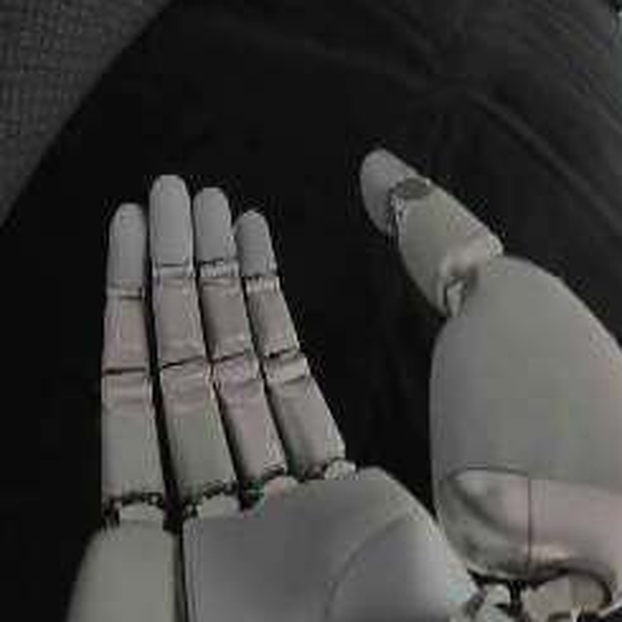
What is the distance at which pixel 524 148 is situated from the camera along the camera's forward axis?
735 mm

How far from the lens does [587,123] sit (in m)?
0.863

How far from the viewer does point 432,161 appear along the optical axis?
25.85 inches

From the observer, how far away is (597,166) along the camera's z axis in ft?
2.655

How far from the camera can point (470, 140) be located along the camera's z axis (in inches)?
27.44

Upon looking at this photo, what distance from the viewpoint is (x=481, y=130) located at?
71.3 cm

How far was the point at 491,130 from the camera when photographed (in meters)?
0.722

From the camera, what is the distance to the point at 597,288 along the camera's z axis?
0.678 m
